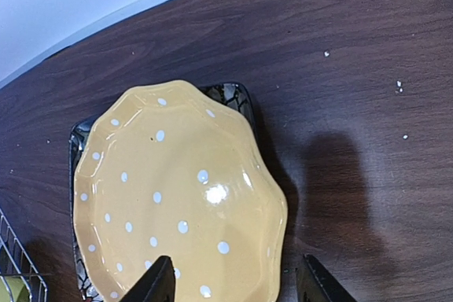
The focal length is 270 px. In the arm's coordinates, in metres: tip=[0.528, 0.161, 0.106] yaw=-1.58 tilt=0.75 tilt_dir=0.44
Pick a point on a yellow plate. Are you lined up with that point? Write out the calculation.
Yellow plate: pixel (174, 181)
Spot straight below the gripper: (267, 247)
Gap right in the picture ≈ -0.068 m
Gap up in the picture ≈ 0.039 m
Picture right, in the arm's axes = (cos(yaw), sin(yaw)) = (cos(-1.58), sin(-1.58)) = (-0.009, -1.000)
Picture up, in the arm's axes = (-sin(yaw), cos(yaw)) = (1.000, -0.009)
Move = gap right · picture right + gap up · picture up = -0.068 · (-0.009, -1.000) + 0.039 · (1.000, -0.009) = (0.040, 0.068) m
Target = tip + move = (0.528, 0.161) + (0.040, 0.068) = (0.568, 0.229) m
Distance to move = √(0.040² + 0.068²) = 0.079 m
Lined up (within 0.02 m)? 0.079 ≥ 0.02, so no
